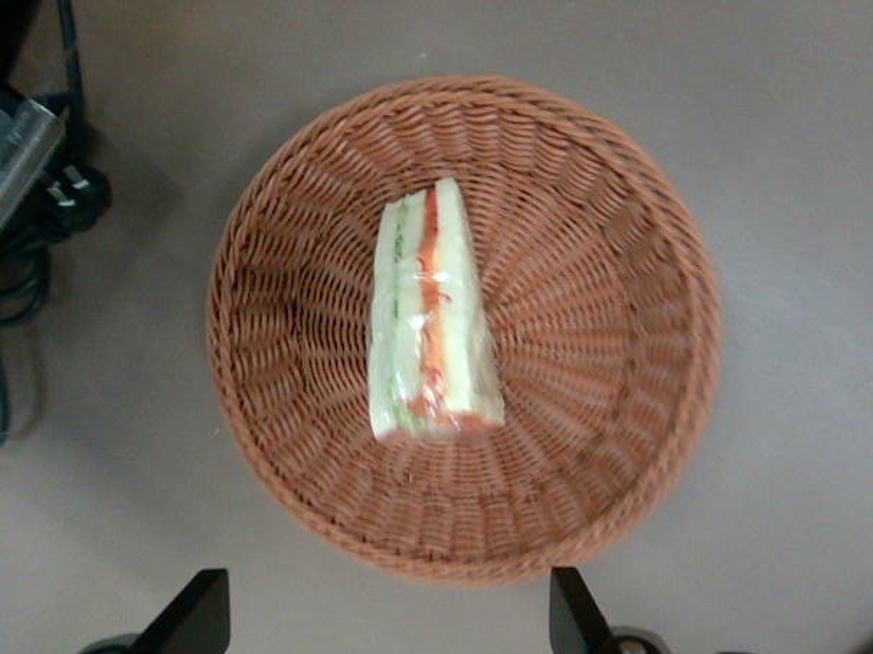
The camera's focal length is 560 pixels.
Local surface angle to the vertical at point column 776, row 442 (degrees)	90°
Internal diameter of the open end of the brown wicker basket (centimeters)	27.5 centimeters
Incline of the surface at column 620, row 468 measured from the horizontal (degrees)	54°
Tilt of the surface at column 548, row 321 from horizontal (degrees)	3°
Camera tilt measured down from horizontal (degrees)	77°
